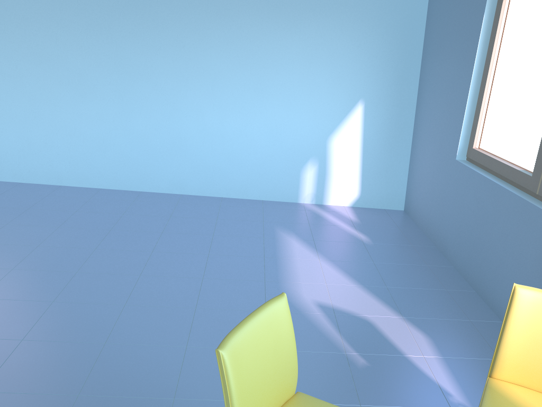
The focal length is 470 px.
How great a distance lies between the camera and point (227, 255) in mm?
3280

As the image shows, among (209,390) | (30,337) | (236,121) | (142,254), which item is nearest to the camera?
(209,390)

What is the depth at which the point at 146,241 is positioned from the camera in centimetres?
341

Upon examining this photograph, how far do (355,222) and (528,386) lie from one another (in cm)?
254

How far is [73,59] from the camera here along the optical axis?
4.15m

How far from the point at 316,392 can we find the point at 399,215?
2.60m

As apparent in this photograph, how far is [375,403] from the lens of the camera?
1988 mm

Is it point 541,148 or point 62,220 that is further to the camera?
point 62,220

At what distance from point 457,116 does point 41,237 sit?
3130 millimetres

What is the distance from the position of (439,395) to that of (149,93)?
337 centimetres

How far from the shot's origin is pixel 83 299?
2606mm

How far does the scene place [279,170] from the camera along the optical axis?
4406 millimetres

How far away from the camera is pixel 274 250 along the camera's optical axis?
11.2 feet

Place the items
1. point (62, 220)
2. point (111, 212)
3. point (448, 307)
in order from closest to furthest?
point (448, 307) < point (62, 220) < point (111, 212)

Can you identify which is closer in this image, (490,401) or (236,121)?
(490,401)

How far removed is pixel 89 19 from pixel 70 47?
0.98 feet

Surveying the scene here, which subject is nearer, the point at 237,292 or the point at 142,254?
the point at 237,292

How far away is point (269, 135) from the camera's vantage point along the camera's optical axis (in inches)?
170

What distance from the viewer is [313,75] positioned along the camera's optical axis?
4232mm

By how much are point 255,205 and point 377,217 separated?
1.12m

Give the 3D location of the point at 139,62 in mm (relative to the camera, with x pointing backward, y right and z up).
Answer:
(-4159, -1165, 1250)

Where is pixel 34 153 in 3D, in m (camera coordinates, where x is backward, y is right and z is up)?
(-4.43, -2.23, 0.47)

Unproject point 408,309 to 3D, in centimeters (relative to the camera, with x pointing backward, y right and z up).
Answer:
(-274, 81, -62)
